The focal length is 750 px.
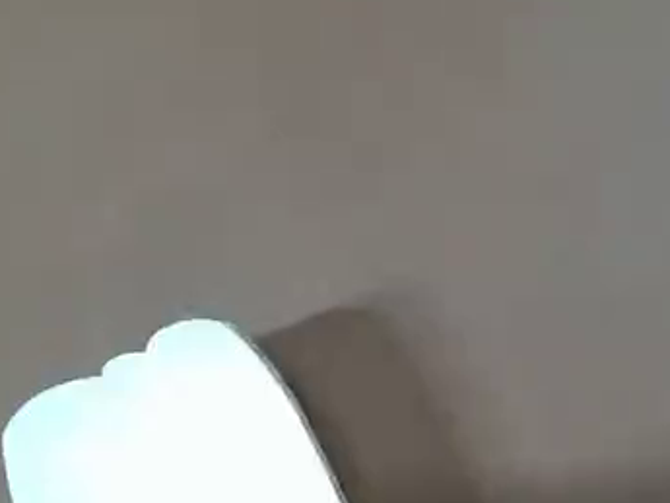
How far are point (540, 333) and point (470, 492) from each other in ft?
0.166

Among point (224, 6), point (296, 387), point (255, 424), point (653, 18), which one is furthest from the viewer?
point (224, 6)

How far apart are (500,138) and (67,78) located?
0.171 metres

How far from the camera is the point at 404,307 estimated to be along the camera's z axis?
0.228 metres

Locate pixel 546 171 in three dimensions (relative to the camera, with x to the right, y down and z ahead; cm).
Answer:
(6.1, -2.3, 21.5)

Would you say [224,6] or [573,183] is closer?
[573,183]

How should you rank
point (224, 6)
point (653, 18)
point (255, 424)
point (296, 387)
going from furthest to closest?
point (224, 6), point (296, 387), point (653, 18), point (255, 424)

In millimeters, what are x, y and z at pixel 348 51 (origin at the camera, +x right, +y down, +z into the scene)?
(5, -63, 248)

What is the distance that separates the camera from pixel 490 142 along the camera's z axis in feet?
0.732

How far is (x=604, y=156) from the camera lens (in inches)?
8.19

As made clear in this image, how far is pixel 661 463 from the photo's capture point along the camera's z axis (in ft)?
0.624

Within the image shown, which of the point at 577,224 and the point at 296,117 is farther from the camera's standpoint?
the point at 296,117

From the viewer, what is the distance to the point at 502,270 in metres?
0.216

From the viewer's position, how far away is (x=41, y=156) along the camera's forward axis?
300 millimetres

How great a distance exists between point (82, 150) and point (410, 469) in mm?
170

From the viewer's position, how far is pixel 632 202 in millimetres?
203

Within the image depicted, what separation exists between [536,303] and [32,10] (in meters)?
0.229

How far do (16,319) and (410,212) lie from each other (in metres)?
0.164

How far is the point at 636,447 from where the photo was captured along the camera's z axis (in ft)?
0.635

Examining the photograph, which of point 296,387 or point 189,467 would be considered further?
point 296,387

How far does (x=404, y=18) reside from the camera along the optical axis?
24.0cm

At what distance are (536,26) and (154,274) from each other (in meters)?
0.150

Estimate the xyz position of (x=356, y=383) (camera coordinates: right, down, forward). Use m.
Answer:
(0.007, 0.041, 0.231)
